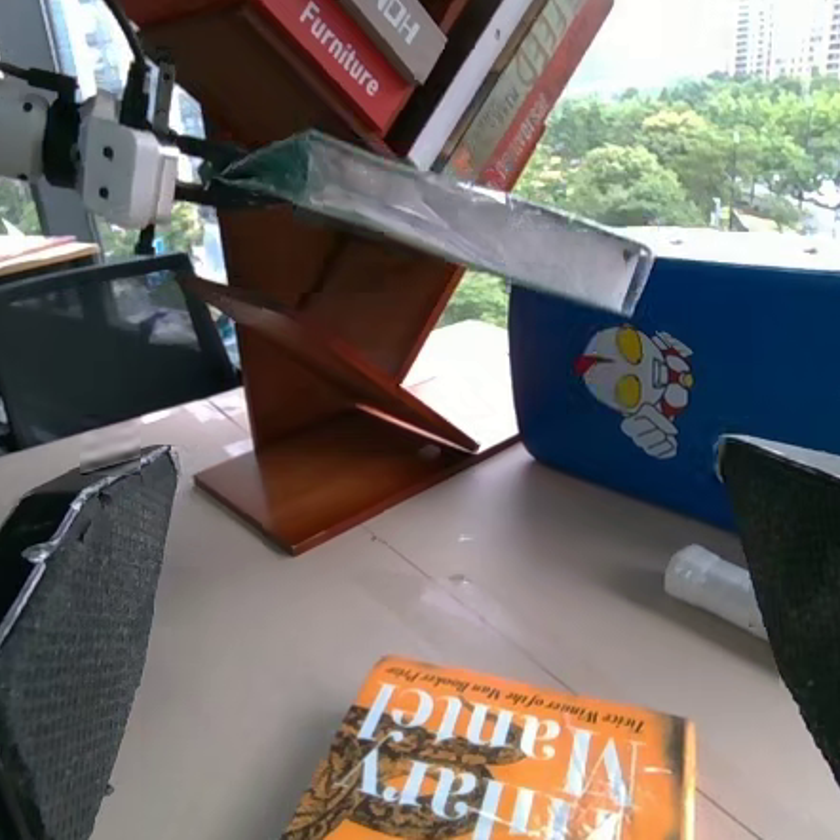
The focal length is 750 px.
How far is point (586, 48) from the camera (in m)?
0.604
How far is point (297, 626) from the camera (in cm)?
42.3
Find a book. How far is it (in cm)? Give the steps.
Position in the image: (445, 753)
Edges: (331, 748), (694, 748)
Apparent size = 694 - 331 = 363 px
Physical size ≈ 14.4 cm
Distance from the camera = focal length * physical size / apparent size = 750 * 14.4 / 363 = 29.8 cm
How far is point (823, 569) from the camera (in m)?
0.077
